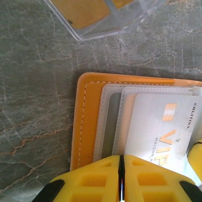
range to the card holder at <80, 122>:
7.7 cm
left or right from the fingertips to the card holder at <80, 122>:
Left
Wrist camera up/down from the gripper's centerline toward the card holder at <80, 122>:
Up
